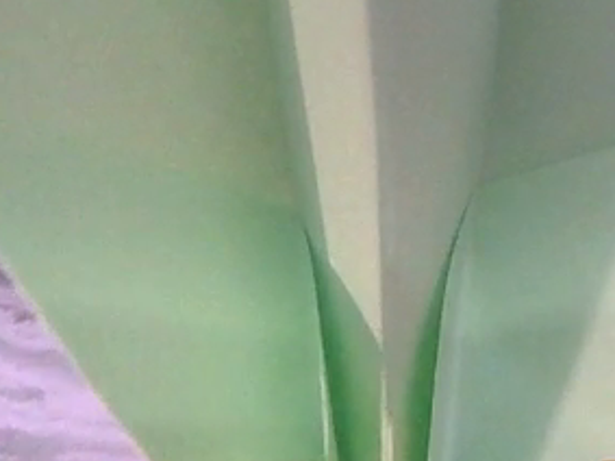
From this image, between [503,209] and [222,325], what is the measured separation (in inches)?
1.49

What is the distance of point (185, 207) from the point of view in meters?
0.105

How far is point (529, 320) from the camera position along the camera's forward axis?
10.6 centimetres

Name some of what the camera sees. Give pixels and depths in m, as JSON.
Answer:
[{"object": "green paper", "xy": [172, 103], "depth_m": 0.102}]

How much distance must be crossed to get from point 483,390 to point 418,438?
0.41 inches

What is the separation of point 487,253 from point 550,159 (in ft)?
0.047

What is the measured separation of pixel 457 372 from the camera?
0.107 meters

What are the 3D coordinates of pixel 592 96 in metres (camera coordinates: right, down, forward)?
(0.035, -0.017, 0.102)

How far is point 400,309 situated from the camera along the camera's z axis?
0.100m

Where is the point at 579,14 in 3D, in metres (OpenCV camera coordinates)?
(0.033, -0.027, 0.101)

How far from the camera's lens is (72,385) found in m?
0.137

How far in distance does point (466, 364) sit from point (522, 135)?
0.030 metres

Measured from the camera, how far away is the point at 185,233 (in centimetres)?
10.7

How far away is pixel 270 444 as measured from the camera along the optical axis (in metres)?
0.112

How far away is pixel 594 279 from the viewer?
0.344ft
